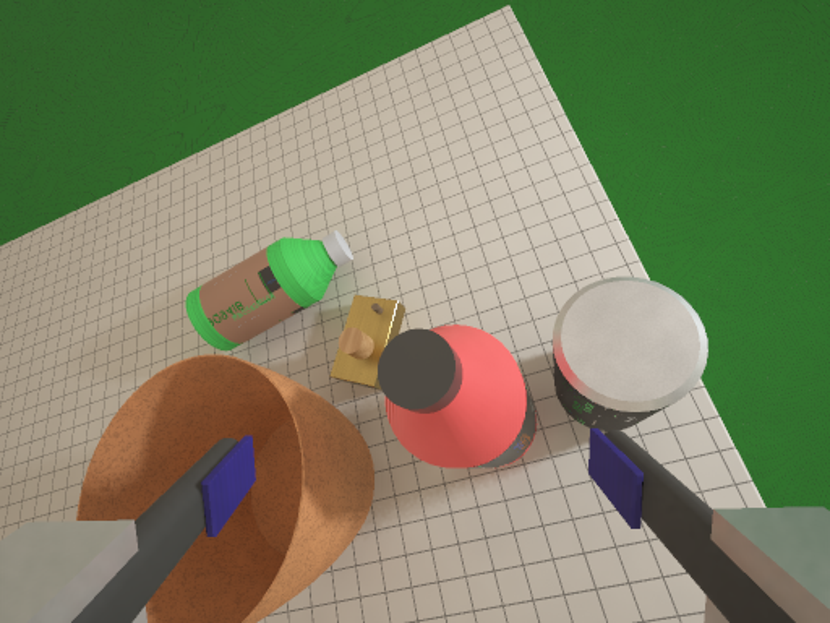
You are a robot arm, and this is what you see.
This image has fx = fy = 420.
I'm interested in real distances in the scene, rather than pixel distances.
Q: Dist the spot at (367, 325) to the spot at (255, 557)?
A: 20 centimetres
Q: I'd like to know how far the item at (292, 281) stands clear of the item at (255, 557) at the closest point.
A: 7 centimetres
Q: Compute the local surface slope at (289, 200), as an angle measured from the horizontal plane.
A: 0°
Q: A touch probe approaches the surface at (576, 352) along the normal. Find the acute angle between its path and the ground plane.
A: 90°
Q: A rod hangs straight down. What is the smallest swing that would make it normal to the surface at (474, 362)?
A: 60°
